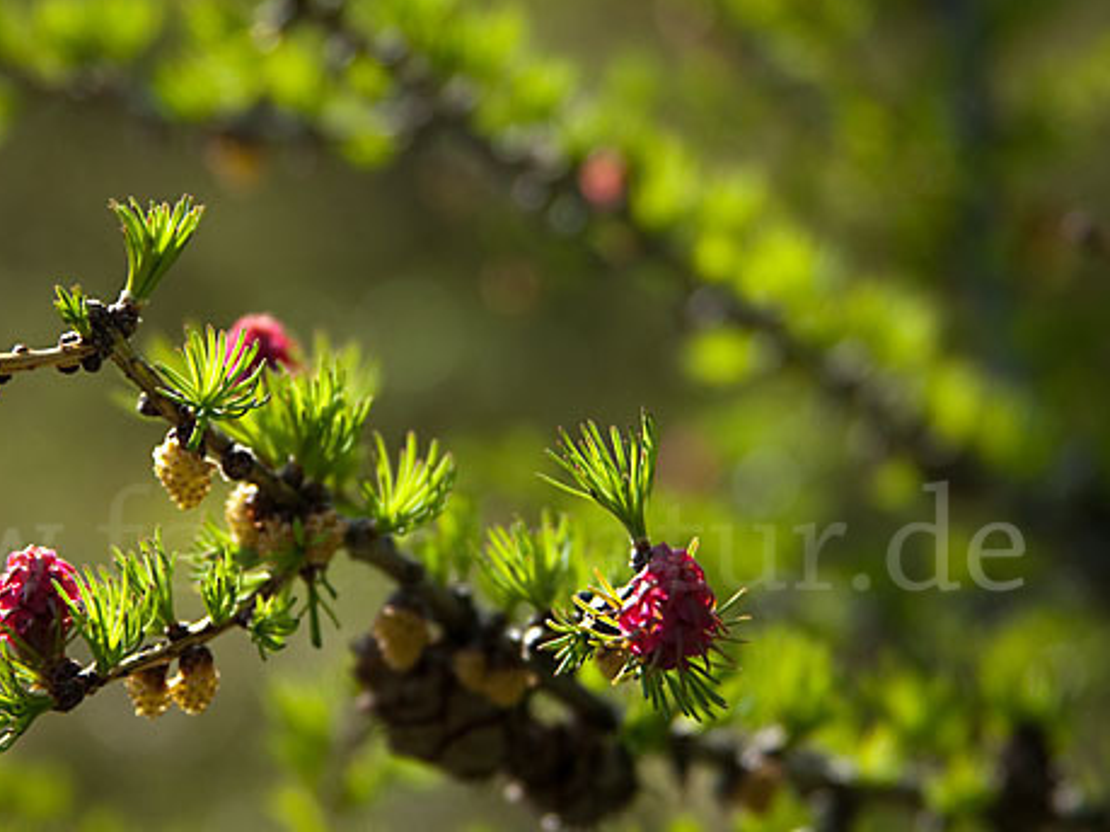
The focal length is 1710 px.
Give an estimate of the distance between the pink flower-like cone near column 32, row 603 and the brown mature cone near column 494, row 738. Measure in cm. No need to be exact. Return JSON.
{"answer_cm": 6}

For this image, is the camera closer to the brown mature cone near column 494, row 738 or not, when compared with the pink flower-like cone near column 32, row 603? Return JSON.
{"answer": false}

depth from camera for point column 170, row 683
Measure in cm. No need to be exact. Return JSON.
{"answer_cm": 18}

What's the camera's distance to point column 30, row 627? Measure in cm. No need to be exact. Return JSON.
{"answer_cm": 17}

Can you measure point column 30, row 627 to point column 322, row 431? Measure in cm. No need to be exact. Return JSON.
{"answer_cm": 4}

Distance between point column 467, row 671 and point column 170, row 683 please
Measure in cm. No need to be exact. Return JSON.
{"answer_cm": 3}

